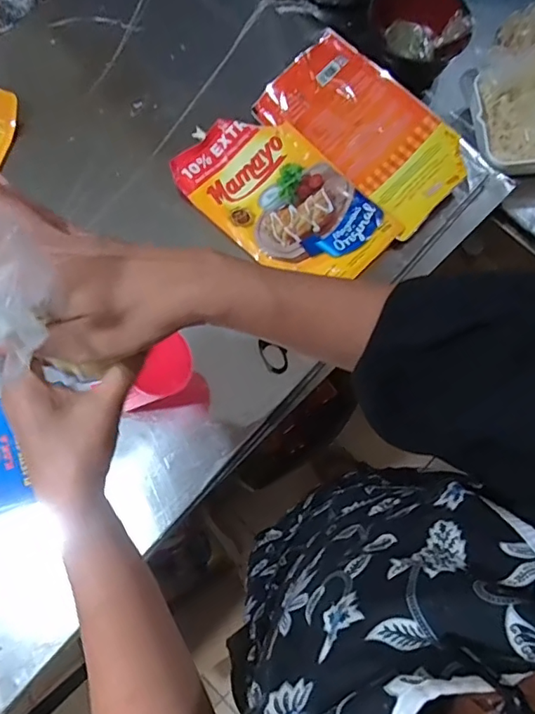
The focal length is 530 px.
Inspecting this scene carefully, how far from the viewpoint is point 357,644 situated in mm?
223

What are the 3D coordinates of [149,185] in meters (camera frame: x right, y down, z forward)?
(-0.146, -0.211, 0.661)

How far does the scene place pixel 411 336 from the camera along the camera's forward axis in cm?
31.4

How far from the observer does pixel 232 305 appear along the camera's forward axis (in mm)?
283

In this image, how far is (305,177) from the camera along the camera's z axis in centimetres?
65.3

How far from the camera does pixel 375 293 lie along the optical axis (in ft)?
1.015

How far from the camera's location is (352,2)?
842 millimetres

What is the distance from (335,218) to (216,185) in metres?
0.154

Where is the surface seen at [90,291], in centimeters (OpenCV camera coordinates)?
(-8.8, -3.3, 26.6)

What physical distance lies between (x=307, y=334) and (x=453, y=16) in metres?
0.662

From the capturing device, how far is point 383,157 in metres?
0.662

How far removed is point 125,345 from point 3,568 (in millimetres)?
426

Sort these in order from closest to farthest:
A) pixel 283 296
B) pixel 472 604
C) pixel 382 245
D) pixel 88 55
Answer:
pixel 472 604, pixel 283 296, pixel 382 245, pixel 88 55

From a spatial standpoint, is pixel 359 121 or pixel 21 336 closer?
pixel 21 336

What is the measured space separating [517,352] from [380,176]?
16.90 inches

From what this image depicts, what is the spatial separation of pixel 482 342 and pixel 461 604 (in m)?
0.140

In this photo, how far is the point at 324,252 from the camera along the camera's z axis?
2.034ft

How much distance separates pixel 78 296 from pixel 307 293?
0.394 ft

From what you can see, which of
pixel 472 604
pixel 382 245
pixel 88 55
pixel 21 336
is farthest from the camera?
pixel 88 55

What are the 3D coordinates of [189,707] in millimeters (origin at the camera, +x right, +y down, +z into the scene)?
(-46, 209, 319)

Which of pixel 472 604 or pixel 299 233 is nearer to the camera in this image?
pixel 472 604

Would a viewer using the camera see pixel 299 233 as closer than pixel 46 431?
No

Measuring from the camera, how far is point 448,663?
194 millimetres
